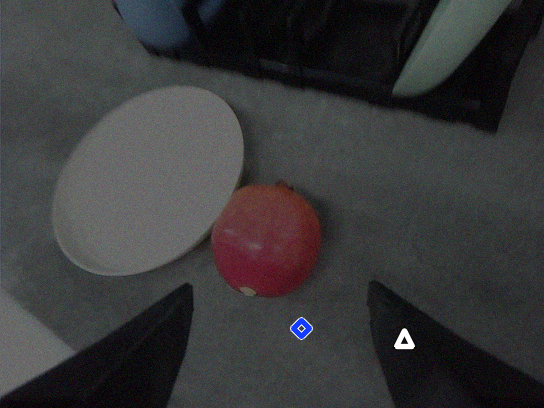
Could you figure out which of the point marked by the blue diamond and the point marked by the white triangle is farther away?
point marked by the blue diamond
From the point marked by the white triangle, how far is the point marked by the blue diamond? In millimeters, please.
192
